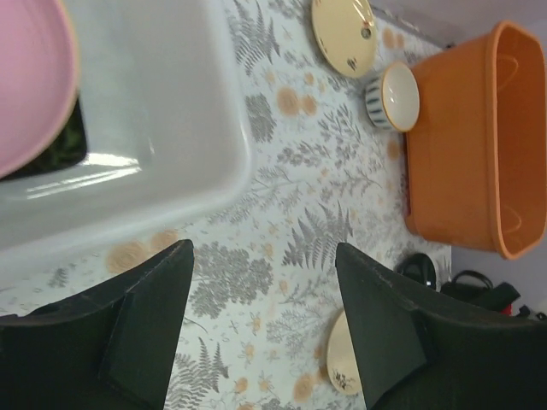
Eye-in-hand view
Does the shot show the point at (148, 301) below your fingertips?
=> Yes.
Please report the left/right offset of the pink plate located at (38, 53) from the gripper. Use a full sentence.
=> The sideways correction needed to align the end effector with the pink plate is 163 millimetres to the left.
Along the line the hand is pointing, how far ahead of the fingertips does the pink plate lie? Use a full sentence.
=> Along the tool axis, the pink plate sits beyond the tool tip by 154 millimetres.
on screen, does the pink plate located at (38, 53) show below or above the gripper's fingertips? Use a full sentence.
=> In the picture, the pink plate located at (38, 53) is above the gripper's fingertips.
